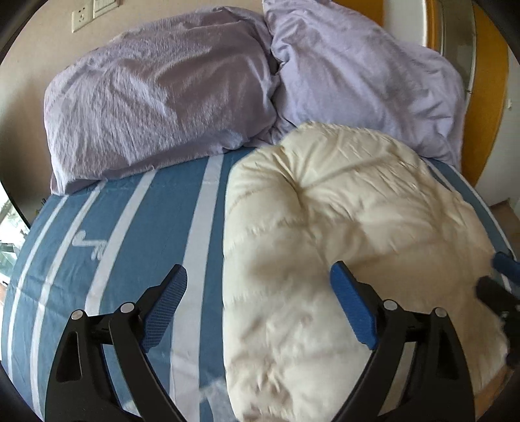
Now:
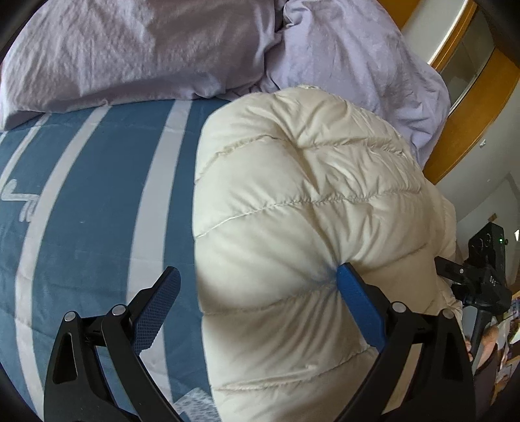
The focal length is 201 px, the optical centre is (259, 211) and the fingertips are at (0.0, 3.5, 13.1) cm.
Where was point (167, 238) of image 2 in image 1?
[208, 264]
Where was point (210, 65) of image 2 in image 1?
[226, 122]
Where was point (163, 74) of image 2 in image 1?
[192, 138]
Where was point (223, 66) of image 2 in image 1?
[238, 120]
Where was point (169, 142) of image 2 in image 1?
[208, 193]
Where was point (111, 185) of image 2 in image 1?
[164, 230]
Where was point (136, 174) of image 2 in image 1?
[182, 220]
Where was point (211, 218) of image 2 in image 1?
[234, 241]
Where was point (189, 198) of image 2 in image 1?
[222, 231]
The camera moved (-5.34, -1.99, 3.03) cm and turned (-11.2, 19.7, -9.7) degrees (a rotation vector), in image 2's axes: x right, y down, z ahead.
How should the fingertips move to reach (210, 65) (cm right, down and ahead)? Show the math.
Match in image 1: (226, 122)
Lens distortion: too large to triangulate
Depth by eye ≈ 22.0 cm
Right of the camera ≈ -6.9 cm
Down from the camera ≈ -20.4 cm
From the fingertips = (right, down, depth) - fingertips = (-6.9, -20.4, 22.0) - (0.0, 3.5, 13.1) = (-6.9, -23.9, 8.9) cm
If I closed now, would that point be between the fingertips? no
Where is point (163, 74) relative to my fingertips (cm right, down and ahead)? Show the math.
Match in image 1: (192, 138)
Lens distortion: too large to triangulate
Depth by eye ≈ 19.8 cm
Right of the camera ≈ -12.8 cm
Down from the camera ≈ -18.2 cm
From the fingertips = (right, down, depth) - fingertips = (-12.8, -18.2, 19.8) - (0.0, 3.5, 13.1) = (-12.8, -21.7, 6.7) cm
If I closed now, would that point be between the fingertips? no
